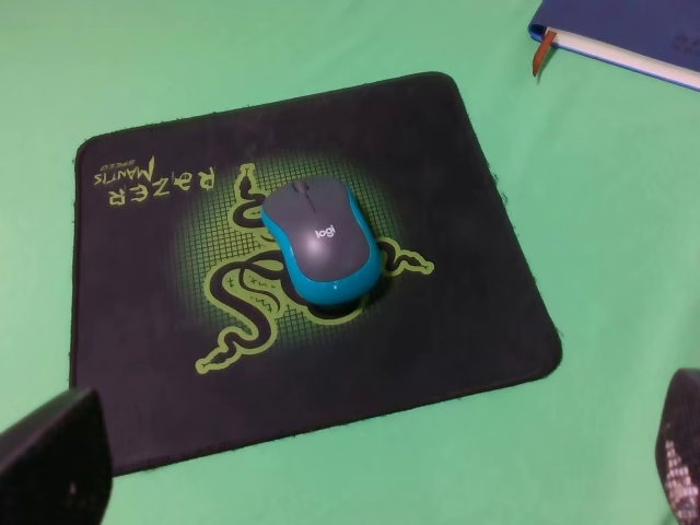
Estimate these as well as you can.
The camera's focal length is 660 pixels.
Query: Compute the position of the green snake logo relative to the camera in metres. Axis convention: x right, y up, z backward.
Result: -0.063, -0.011, -0.392
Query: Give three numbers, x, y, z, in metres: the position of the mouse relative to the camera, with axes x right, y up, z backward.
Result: -0.023, 0.026, -0.371
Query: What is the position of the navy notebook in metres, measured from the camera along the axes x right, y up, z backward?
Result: 0.200, 0.156, -0.456
